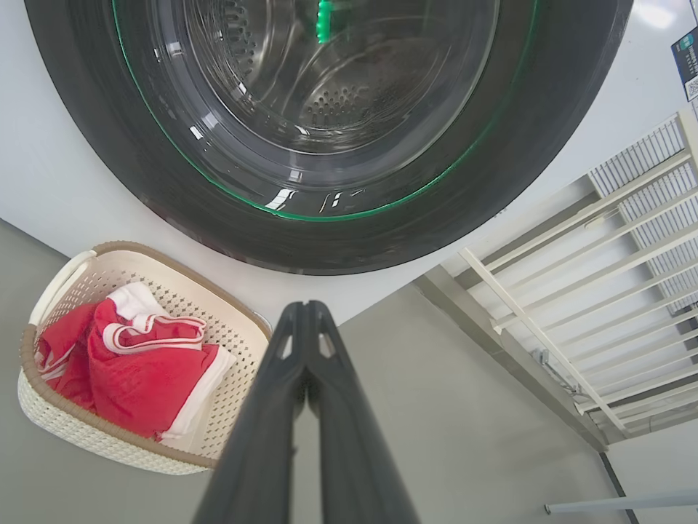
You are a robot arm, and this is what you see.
If I drew a straight line from pixel (278, 271) to pixel (205, 34), how long would it be, in mm? Tell me briefly. 285 millimeters or so.
How much distance separates the camera from pixel (278, 271), in mm? Tell me briefly. Somewhere near 485 millimeters.
Looking at this photo, is pixel (372, 261) farther from the camera than pixel (205, 34)? yes
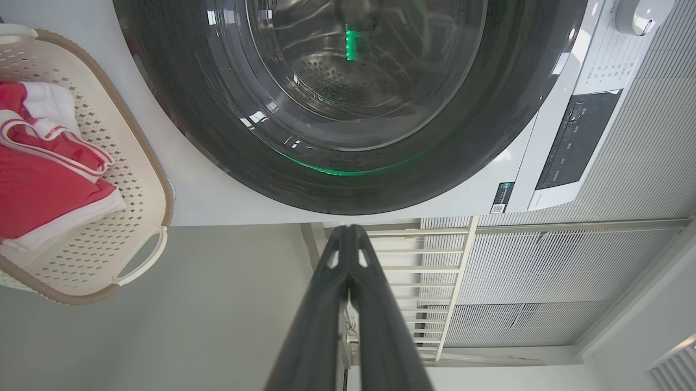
If I drew a straight line from the door located at (348, 184) to the basket located at (142, 163), how long would it be, in mm? Tell me briefly. 335 millimeters or so.
How much distance separates the camera from the door located at (348, 184), in mm? Tell me briefly. Somewhere near 435 millimeters.
Looking at this photo, is pixel (190, 271) farther from the camera than pixel (156, 275)? yes
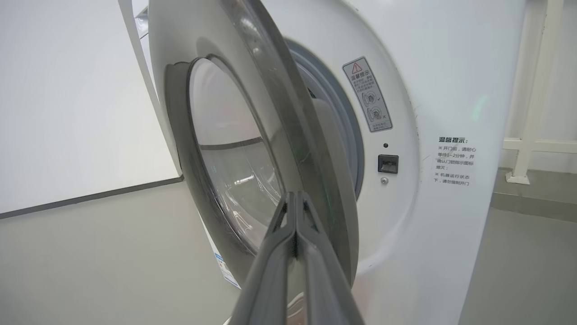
If I drew a straight line from pixel (414, 192) to pixel (438, 307), how long would it be, in mm? Tell me briefly. 162 millimeters or so.
How much distance separates the camera from pixel (460, 280), in mm? Tell me briefly. Somewhere near 250 millimeters.
